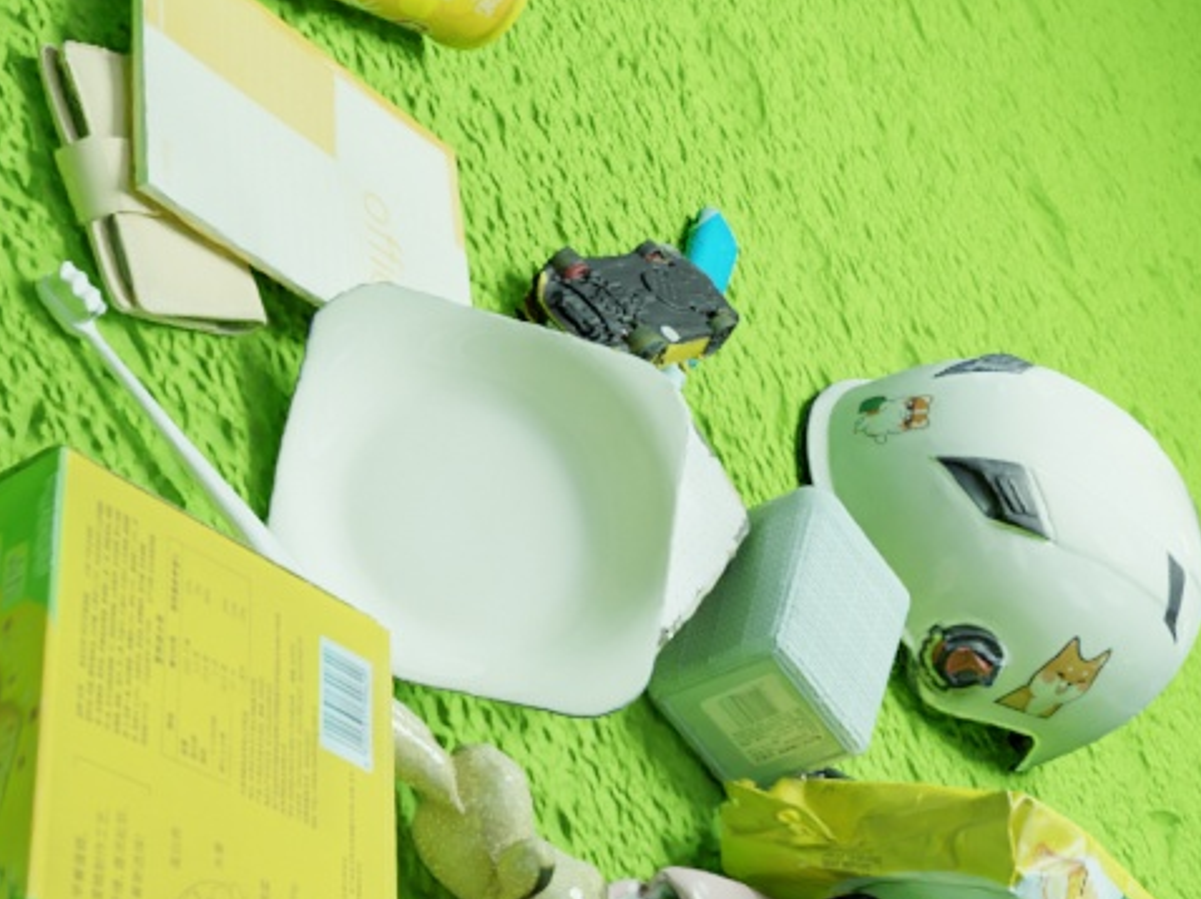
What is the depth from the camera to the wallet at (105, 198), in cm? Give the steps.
Edge pixels: (46, 45), (216, 331)
Physical size across the view ≈ 12.9 cm
Size in the image = sqrt((216 - 46)^2 + (331 - 45)^2) = 333 px
Focal length ≈ 2310 px
Depth = focal length * physical size / size in the image = 2310 * 12.9 / 333 = 89.5 cm
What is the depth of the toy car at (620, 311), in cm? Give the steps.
Edge pixels: (544, 263), (734, 331)
Physical size across the view ≈ 10.0 cm
Size in the image = sqrt((734 - 544)^2 + (331 - 263)^2) = 202 px
Depth = focal length * physical size / size in the image = 2310 * 10.0 / 202 = 114.4 cm
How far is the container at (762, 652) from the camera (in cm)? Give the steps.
Edge pixels: (871, 541), (714, 776)
Physical size across the view ≈ 13.3 cm
Size in the image = sqrt((871 - 714)^2 + (776 - 541)^2) = 283 px
Depth = focal length * physical size / size in the image = 2310 * 13.3 / 283 = 108.6 cm
